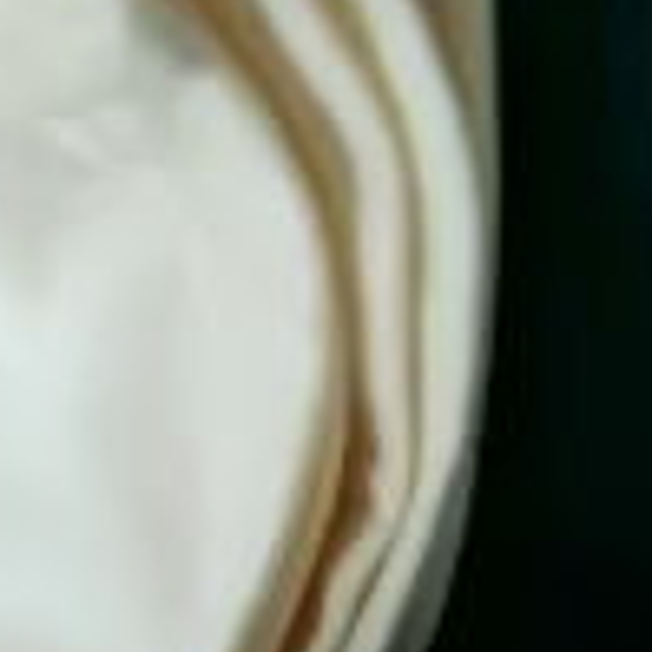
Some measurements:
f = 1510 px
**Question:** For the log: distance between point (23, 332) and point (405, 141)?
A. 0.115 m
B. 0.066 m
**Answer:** B. 0.066 m

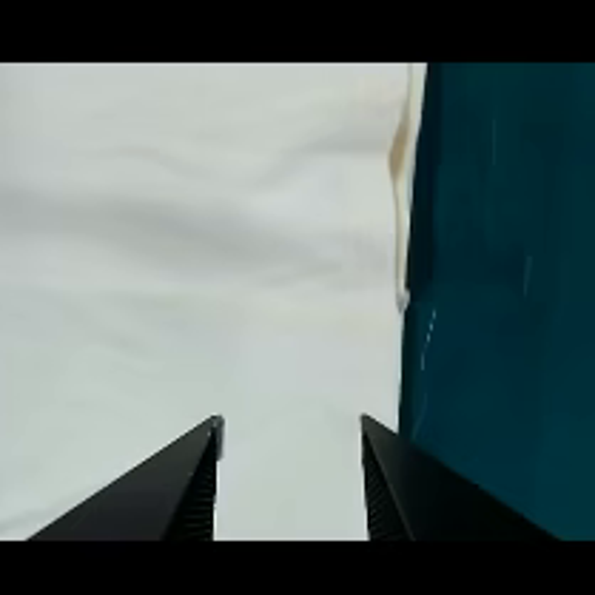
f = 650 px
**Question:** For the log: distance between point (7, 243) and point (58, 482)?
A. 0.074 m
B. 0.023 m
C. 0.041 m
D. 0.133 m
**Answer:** D. 0.133 m

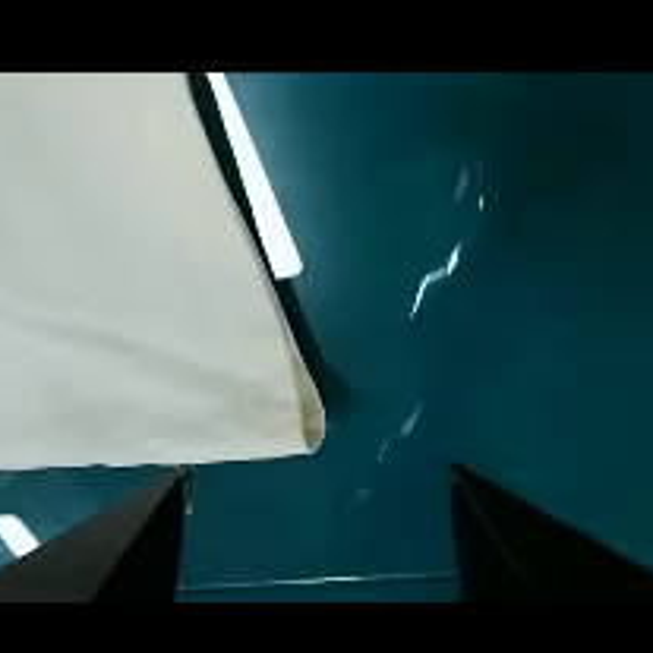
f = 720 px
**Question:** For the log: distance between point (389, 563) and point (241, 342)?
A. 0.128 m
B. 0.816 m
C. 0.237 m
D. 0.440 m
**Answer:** A. 0.128 m

